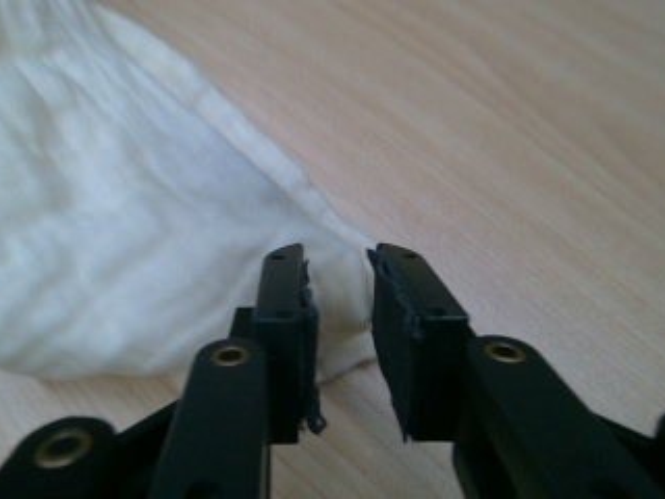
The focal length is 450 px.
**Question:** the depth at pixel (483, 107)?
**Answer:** 7.3 in

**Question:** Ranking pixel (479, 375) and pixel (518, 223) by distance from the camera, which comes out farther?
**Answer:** pixel (518, 223)

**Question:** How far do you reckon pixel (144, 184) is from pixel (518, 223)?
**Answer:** 5.0 in

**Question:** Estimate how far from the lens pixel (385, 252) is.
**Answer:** 3.7 in

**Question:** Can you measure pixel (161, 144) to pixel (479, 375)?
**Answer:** 5.2 in

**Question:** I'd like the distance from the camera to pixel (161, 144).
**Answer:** 6.0 in

